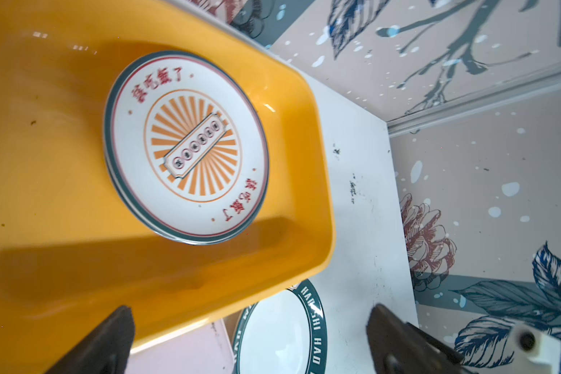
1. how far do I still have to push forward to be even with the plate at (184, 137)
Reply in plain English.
Along where the gripper points, the separation between its tips and the plate at (184, 137) is 175 mm.
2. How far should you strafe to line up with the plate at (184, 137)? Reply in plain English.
Centering the tool tip on the plate at (184, 137) calls for a sideways translation of 62 mm left.
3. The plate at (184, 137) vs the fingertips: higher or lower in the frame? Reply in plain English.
The plate at (184, 137) is higher in the frame.
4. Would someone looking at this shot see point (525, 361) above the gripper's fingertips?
No.
